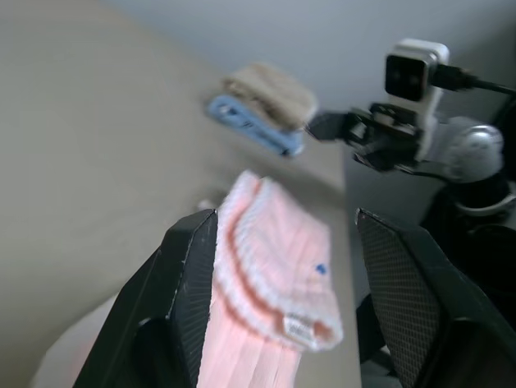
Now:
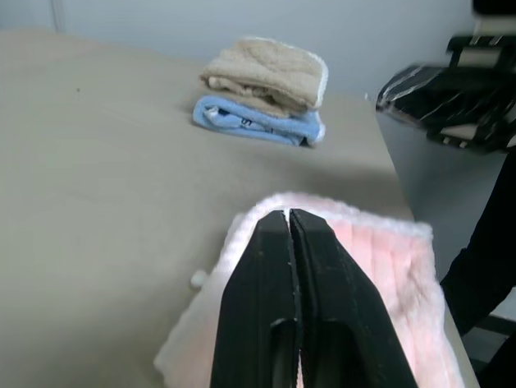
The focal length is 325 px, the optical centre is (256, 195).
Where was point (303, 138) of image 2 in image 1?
[285, 149]
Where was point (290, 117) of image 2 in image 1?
[281, 131]
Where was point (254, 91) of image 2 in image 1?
[259, 104]
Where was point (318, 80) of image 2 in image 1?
[307, 112]
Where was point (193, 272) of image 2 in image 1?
[199, 201]
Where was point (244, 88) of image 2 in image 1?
[253, 99]
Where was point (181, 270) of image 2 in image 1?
[191, 197]
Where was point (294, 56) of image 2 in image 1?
[295, 89]
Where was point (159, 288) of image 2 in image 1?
[177, 201]
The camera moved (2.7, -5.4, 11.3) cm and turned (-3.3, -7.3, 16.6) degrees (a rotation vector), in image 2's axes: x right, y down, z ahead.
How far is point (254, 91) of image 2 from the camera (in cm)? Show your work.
Match in image 1: (259, 104)
Lens distortion: small
With the camera's turn undone = (259, 104) rotated by (3.3, 7.3, -16.6) degrees = (271, 80)
Parallax in x = 271 - 254 = 17 px
Pixels from centre = 271 - 256 = 15 px
Depth = (focal length · move right - pixels from centre · move ahead) / parallax = (325 · 2.7 - 15 · 11.3) / 17 = (877.5 - 169.5) / 17 = 708 / 17 = 41.6 cm
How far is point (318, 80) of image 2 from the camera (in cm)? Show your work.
Match in image 1: (307, 112)
Lens distortion: small
With the camera's turn undone = (307, 112) rotated by (3.3, 7.3, -16.6) degrees = (321, 72)
Parallax in y = 72 - 80 = -8 px, too small to triangulate
Estimated depth ≈ 40.4 cm
